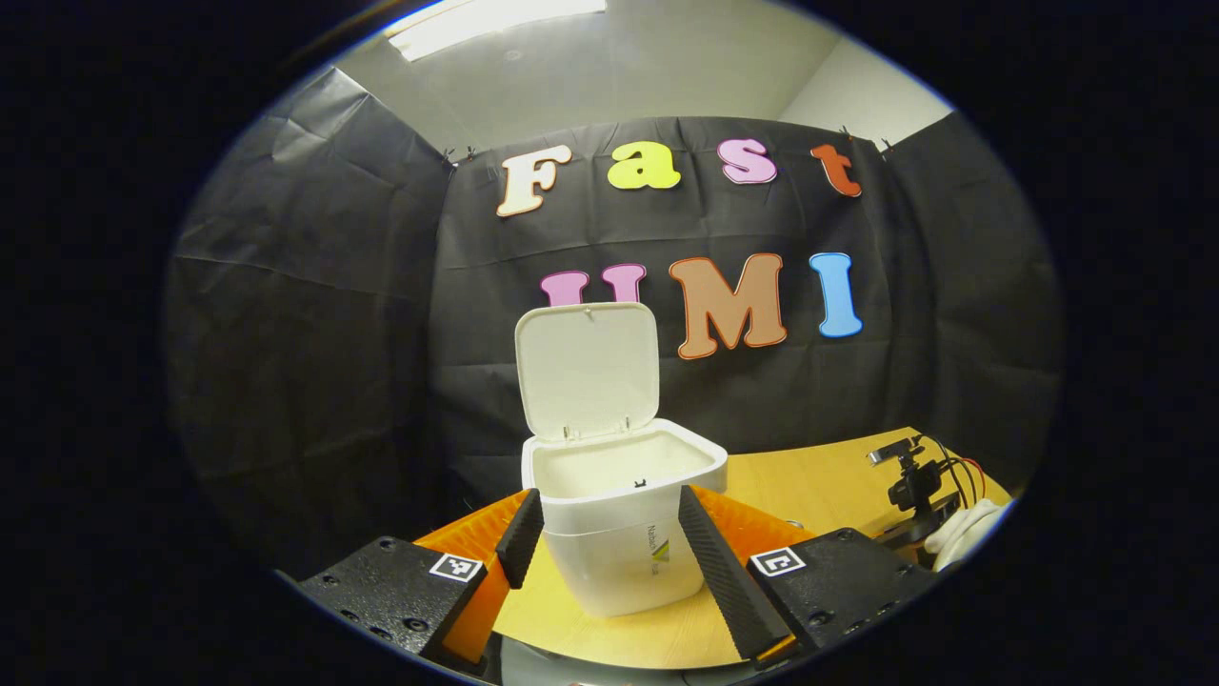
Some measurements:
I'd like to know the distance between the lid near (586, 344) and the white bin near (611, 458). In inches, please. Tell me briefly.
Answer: The straight-line distance between the lid near (586, 344) and the white bin near (611, 458) is 7.2 inches.
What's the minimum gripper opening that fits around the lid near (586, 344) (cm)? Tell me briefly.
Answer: The span of the lid near (586, 344) from edge to edge is 18.5 centimeters.
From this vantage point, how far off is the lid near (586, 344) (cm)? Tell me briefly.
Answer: From where the picture was taken, the lid near (586, 344) is about 37.2 centimeters away.
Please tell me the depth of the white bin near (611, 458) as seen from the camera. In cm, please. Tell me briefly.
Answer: From the viewpoint of this photo, the white bin near (611, 458) is 39.2 centimeters away.
